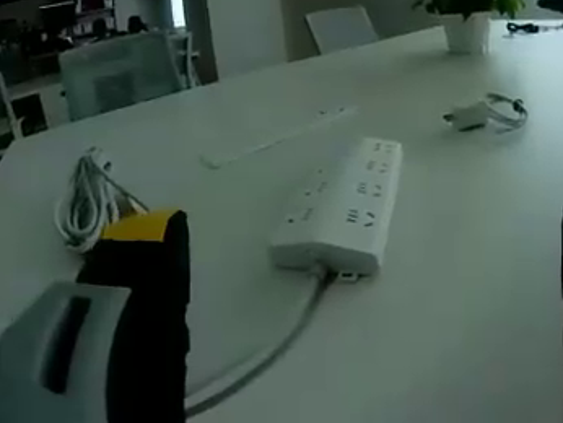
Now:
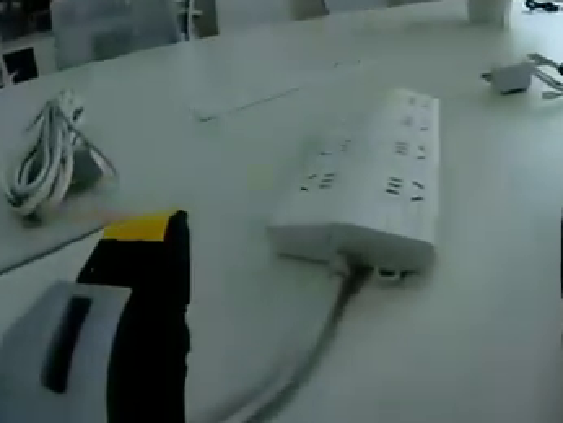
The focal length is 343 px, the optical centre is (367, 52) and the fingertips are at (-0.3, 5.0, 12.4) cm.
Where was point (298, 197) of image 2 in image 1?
[284, 226]
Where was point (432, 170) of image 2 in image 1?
[384, 203]
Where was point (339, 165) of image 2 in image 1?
[315, 202]
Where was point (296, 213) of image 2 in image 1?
[282, 237]
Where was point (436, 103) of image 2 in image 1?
[399, 147]
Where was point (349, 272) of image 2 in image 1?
[323, 275]
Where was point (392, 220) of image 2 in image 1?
[350, 240]
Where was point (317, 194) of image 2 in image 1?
[298, 224]
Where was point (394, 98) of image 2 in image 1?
[363, 145]
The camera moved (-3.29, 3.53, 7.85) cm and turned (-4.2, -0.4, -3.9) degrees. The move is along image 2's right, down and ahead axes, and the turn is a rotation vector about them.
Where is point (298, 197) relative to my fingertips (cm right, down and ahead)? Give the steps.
In image 1: (284, 226)
Lens distortion: too large to triangulate
Estimated depth ≈ 17.7 cm
Right of the camera ≈ -3.8 cm
Down from the camera ≈ 8.1 cm
Offset = (right, down, depth) - fingertips = (-3.8, 8.1, 17.7) - (-0.3, 5.0, 12.4) = (-3.5, 3.1, 5.3) cm
Is that point where the fingertips would close? no
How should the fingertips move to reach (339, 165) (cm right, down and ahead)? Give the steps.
In image 1: (315, 202)
Lens distortion: too large to triangulate
Estimated depth ≈ 20.3 cm
Right of the camera ≈ -1.7 cm
Down from the camera ≈ 6.9 cm
Offset = (right, down, depth) - fingertips = (-1.7, 6.9, 20.3) - (-0.3, 5.0, 12.4) = (-1.4, 1.9, 7.9) cm
Is that point where the fingertips would close? no
